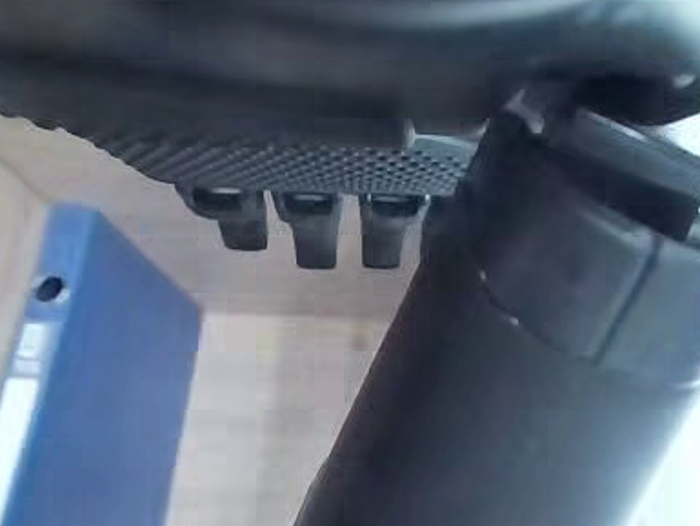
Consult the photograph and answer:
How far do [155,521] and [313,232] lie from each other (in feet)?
1.72

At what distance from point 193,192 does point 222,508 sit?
55.2 cm

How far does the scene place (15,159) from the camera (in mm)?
433

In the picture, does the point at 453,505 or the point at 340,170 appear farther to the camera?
the point at 340,170

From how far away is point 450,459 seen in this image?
2.14 inches

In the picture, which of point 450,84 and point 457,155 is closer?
point 450,84

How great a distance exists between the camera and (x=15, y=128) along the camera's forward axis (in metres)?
0.40

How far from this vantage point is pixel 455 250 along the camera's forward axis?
0.188 feet

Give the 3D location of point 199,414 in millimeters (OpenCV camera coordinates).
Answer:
(-176, 176, 630)

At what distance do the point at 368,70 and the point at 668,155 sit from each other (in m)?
0.03

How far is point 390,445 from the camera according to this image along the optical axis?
0.06 meters

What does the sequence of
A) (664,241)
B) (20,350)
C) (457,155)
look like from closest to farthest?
(664,241), (457,155), (20,350)

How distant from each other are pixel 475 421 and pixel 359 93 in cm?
3.5

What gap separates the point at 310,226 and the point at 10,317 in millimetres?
377

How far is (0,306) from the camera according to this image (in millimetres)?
427

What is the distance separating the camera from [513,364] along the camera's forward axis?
0.05 metres

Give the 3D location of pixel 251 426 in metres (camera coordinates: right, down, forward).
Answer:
(-0.115, 0.190, 0.621)

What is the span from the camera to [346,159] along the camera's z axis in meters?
0.09

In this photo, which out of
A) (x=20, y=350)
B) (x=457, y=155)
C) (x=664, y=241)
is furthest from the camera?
(x=20, y=350)

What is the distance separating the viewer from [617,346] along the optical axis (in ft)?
0.16

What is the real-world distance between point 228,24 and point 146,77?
0.01 meters

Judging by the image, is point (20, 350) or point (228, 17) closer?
point (228, 17)

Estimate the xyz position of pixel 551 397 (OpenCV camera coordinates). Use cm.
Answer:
(2.0, 1.3, 5.2)
